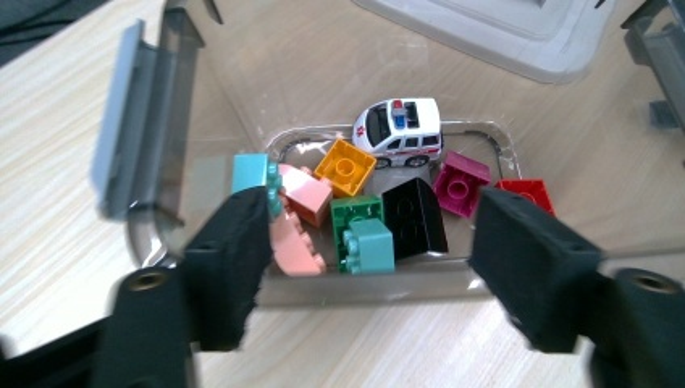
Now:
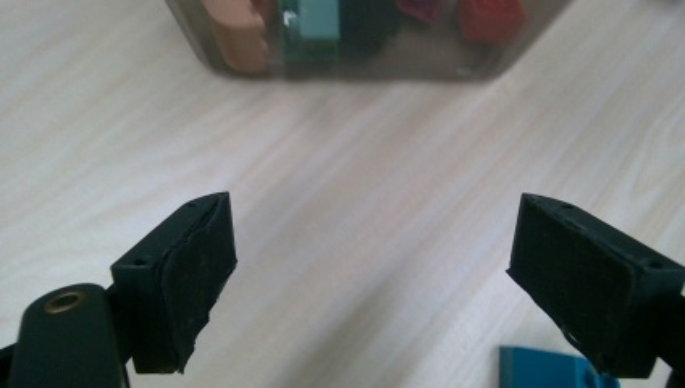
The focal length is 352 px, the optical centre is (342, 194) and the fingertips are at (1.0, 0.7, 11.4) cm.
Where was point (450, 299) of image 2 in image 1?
out of view
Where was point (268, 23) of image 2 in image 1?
[330, 265]
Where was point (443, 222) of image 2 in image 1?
out of view
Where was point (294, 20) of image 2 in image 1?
[354, 261]
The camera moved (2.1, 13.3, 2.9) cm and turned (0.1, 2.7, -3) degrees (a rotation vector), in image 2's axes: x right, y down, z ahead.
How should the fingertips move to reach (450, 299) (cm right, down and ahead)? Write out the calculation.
In image 1: out of view, so can't triangulate
Depth by eye ≈ 17.1 cm
Right of the camera = (x − centre x) × depth / focal length = (450 − 342) × 17.1 / 352 = 5.2 cm
Down from the camera = (y − centre y) × depth / focal length = (299 − 194) × 17.1 / 352 = 5.1 cm
From the fingertips = (right, down, depth) − fingertips = (5.2, 5.1, 17.1) − (1.0, 0.7, 11.4) = (4.2, 4.4, 5.7) cm
Would closing now pinch that exact spot? no
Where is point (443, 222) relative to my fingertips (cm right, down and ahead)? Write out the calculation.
In image 1: out of view, so can't triangulate
Depth by eye ≈ 18.6 cm
Right of the camera = (x − centre x) × depth / focal length = (443 − 342) × 18.6 / 352 = 5.3 cm
Down from the camera = (y − centre y) × depth / focal length = (222 − 194) × 18.6 / 352 = 1.5 cm
From the fingertips = (right, down, depth) − fingertips = (5.3, 1.5, 18.6) − (1.0, 0.7, 11.4) = (4.3, 0.8, 7.2) cm
Would closing now pinch that exact spot? no
